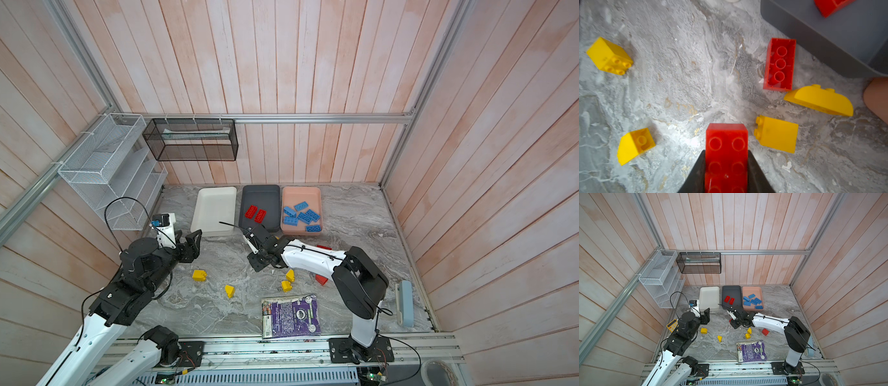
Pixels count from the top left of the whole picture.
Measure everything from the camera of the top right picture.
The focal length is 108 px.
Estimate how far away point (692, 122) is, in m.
0.170
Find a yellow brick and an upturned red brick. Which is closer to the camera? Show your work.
Yellow brick: pixel (776, 133), depth ~ 12.6 cm
Upturned red brick: pixel (779, 64), depth ~ 14.9 cm
Depths: 12.6 < 14.9
Answer: yellow brick
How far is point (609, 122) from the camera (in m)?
0.185
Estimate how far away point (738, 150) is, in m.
0.078
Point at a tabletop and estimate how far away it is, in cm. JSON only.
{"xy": [687, 75], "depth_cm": 17.7}
